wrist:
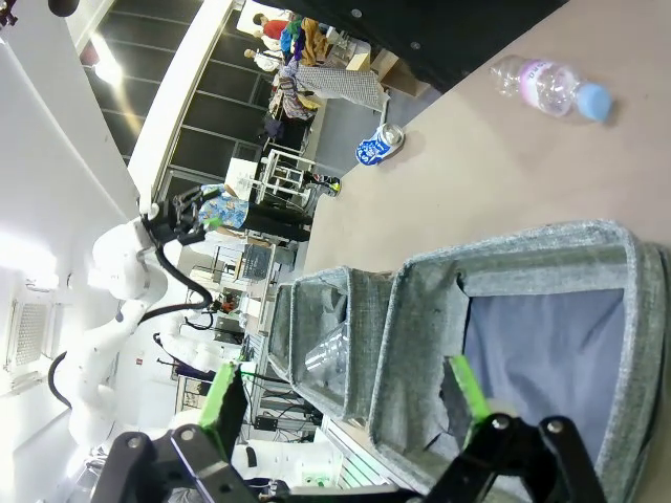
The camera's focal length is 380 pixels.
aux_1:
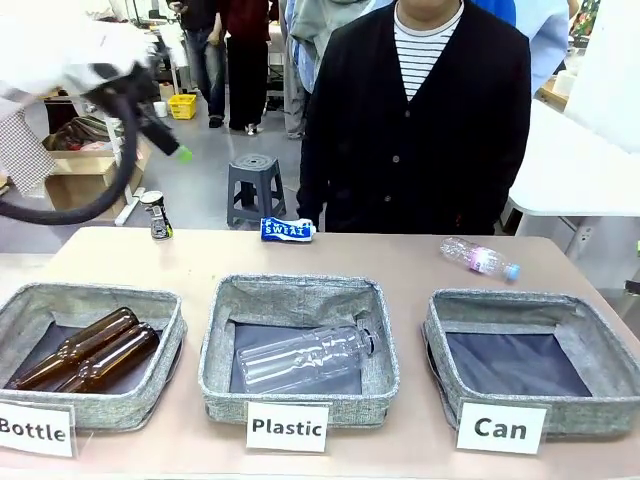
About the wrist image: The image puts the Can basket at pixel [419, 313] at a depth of 438 mm.
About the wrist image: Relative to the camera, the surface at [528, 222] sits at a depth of 358 mm.
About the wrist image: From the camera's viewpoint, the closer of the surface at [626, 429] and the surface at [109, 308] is the surface at [626, 429].
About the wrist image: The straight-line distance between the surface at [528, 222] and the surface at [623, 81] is 180 mm.
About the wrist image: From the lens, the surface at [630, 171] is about 244 mm away.
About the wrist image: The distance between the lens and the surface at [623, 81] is 250 mm.
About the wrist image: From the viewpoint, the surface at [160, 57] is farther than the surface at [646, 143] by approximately 4994 mm.
